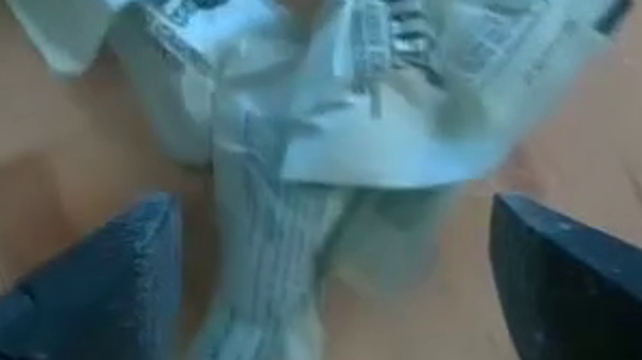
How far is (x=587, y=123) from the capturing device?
0.412 ft

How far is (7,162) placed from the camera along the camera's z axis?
10.8 centimetres

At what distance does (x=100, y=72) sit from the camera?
0.110 metres

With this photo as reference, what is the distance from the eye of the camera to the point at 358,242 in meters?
0.112

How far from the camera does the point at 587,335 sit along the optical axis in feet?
0.274

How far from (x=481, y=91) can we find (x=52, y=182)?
0.225 feet

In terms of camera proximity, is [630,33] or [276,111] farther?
[630,33]

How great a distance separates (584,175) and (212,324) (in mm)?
69

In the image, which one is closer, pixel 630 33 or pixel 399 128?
pixel 399 128

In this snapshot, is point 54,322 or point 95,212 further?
point 95,212

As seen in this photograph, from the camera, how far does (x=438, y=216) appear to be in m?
0.112

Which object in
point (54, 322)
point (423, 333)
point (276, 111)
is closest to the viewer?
point (54, 322)

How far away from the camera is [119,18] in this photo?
10.0 centimetres

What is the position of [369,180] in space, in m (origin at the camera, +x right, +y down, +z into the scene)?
(0.007, 0.000, 0.105)

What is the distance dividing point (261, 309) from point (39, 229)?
3.8 centimetres

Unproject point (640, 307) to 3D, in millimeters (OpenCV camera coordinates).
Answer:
(32, 12, 73)

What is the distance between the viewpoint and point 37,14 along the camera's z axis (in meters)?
0.093

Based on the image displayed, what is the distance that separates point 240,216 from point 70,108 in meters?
0.034

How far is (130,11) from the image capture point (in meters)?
0.099

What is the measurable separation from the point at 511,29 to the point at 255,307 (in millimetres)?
57

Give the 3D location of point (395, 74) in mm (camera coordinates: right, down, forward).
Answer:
(11, -16, 102)

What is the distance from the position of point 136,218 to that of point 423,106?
0.145ft

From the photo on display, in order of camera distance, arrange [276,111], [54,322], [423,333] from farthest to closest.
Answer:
[423,333] > [276,111] > [54,322]
